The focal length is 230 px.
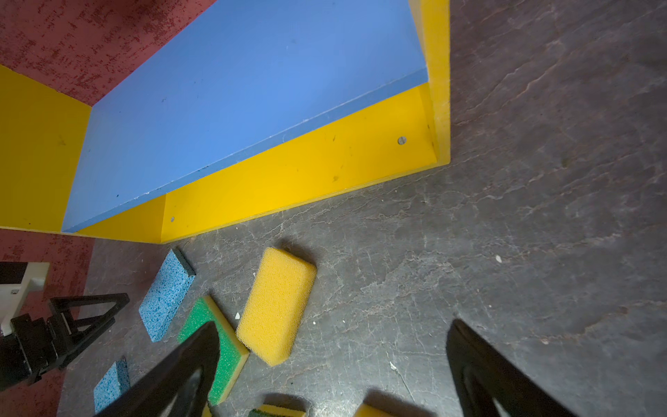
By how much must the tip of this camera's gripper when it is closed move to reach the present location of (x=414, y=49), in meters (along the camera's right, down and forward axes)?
(0.049, -0.135, 0.042)

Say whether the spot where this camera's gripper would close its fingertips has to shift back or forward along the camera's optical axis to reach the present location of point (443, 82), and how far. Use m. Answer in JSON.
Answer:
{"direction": "forward", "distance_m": 0.048}

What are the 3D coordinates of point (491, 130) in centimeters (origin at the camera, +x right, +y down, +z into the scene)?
(16.6, -7.0, 24.0)

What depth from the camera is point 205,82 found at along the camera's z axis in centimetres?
23.8

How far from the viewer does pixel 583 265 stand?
0.188m

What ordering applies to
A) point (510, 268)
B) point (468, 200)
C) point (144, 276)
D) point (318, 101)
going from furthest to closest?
point (144, 276) → point (468, 200) → point (510, 268) → point (318, 101)

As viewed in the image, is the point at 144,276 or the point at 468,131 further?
the point at 144,276

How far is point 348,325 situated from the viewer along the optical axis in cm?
26.1

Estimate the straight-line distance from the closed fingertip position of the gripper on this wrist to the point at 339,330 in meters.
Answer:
0.188

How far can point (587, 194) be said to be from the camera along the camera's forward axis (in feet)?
0.643

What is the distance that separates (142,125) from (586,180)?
459mm

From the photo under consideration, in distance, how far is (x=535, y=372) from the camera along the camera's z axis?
7.34 inches

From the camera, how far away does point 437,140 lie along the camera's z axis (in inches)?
8.11

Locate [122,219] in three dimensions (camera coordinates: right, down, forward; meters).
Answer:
(-0.348, 0.023, 0.393)

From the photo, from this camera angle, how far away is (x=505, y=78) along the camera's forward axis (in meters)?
0.245

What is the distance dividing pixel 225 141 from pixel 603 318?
0.324 meters

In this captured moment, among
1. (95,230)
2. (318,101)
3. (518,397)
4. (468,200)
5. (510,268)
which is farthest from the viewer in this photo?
(95,230)

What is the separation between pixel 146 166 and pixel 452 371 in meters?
0.314

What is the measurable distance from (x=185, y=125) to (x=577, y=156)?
367 mm

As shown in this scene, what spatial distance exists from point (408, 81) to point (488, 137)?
6.02 inches

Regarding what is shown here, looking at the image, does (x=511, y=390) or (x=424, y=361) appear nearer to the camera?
(x=511, y=390)

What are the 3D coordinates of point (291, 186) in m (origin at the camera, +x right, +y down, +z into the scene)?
(-0.052, -0.023, 0.328)

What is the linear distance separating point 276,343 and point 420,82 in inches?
10.85

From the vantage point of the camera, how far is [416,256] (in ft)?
0.806

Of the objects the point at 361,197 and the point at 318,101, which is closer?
the point at 318,101

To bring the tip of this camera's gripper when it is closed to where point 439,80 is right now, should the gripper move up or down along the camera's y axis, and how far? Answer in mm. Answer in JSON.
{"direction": "up", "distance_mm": 120}

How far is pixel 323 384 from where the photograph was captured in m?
0.258
